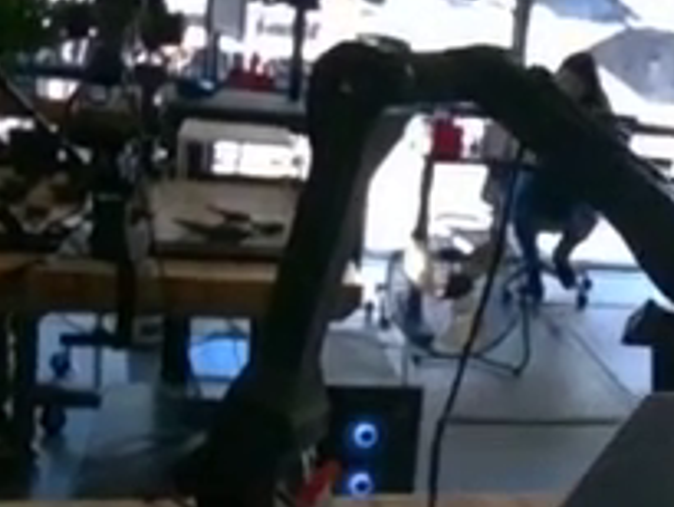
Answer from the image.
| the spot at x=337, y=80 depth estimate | 28.1in. |
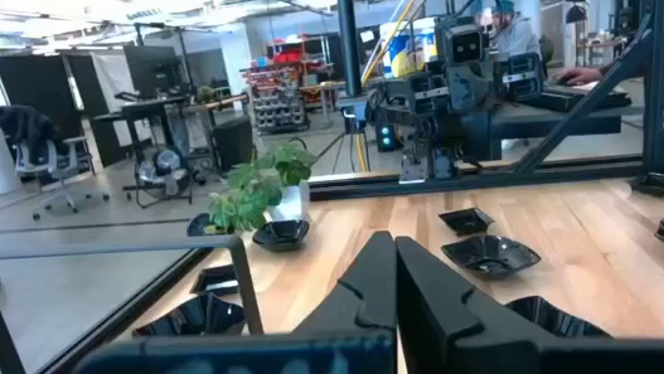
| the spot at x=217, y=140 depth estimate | 116.9in. |
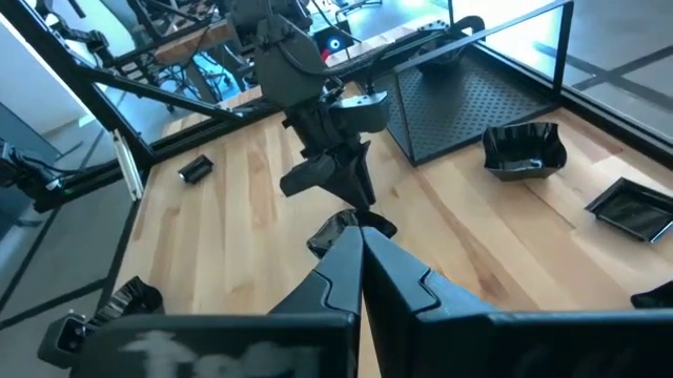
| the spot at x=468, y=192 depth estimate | 17.2in. |
